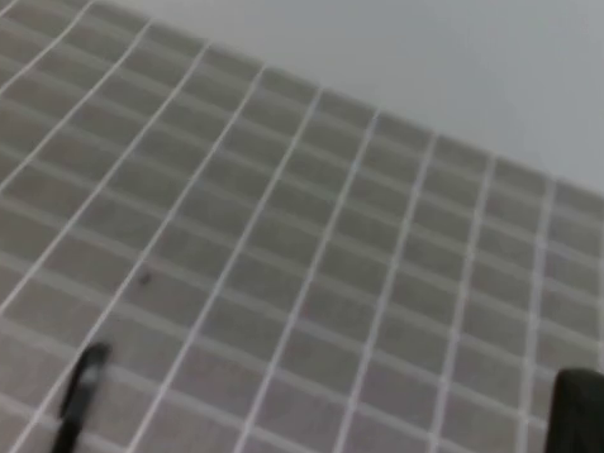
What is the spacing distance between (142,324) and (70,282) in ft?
0.129

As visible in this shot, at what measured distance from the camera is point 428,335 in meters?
0.380

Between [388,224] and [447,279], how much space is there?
45mm

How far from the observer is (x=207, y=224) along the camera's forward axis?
1.292 ft

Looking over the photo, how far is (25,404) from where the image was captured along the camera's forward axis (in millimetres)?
310

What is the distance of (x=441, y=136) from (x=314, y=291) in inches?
6.46

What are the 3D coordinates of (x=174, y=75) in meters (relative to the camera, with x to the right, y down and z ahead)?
(-0.079, -0.093, 0.467)

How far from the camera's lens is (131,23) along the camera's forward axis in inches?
19.24

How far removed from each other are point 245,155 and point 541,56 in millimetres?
177

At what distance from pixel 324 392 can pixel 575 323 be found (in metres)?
0.154

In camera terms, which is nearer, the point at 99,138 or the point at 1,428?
the point at 1,428

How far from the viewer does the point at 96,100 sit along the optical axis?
17.15 inches

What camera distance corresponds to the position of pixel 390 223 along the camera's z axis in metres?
0.427

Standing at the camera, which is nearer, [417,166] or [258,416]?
[258,416]

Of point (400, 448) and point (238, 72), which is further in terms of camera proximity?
point (238, 72)

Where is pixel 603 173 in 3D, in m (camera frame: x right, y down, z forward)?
(0.187, -0.033, 0.477)

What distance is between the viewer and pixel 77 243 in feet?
1.203

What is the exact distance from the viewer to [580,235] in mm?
463

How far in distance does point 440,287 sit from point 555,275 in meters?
0.076

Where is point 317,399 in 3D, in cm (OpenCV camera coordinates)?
(0.7, 7.7, 34.1)

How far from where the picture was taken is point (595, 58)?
426 mm
